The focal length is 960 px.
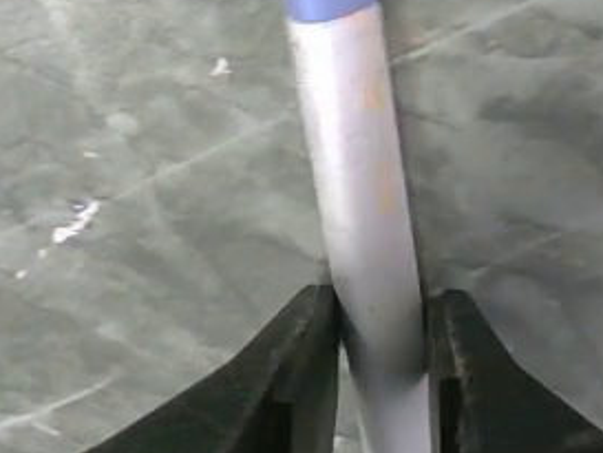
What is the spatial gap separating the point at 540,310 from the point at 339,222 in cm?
3.7

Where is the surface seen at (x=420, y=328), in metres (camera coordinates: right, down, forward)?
(0.019, 0.016, 0.148)

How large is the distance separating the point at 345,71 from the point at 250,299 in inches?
1.80

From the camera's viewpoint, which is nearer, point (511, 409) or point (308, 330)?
point (511, 409)

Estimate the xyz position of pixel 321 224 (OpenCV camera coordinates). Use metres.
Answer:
(0.003, 0.000, 0.147)

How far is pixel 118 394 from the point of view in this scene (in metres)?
0.168

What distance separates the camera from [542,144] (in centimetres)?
13.5

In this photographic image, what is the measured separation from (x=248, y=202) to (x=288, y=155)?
10 millimetres

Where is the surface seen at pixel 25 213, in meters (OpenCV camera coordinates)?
(-0.042, -0.002, 0.153)

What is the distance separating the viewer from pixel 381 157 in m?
0.132

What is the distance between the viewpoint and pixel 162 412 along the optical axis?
0.318 ft

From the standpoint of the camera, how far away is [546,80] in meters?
0.131

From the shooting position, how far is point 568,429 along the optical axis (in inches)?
3.41

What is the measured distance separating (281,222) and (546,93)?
0.145ft

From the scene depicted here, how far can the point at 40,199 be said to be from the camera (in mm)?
152

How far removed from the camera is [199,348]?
16.1 centimetres

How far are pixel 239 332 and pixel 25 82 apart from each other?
0.166 ft

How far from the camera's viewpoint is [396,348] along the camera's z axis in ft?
0.480
